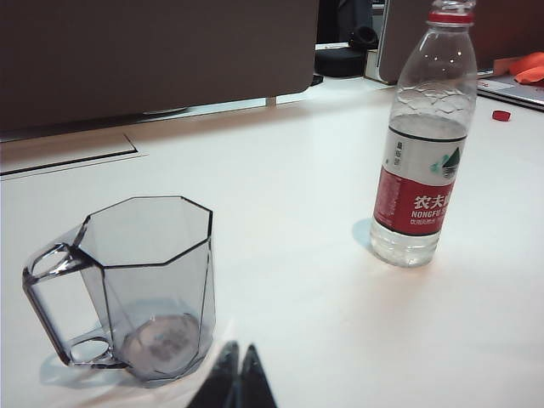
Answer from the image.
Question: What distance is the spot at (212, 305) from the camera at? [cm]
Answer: 27.4 cm from the camera.

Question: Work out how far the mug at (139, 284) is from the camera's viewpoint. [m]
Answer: 0.211 m, roughly.

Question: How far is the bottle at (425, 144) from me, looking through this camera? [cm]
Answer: Estimated at 31.0 cm.

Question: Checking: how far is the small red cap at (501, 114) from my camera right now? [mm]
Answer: The small red cap at (501, 114) sits about 788 mm away.

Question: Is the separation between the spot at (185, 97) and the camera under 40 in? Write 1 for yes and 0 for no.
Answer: 1

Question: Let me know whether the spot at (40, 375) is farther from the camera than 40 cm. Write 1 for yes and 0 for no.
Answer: 0

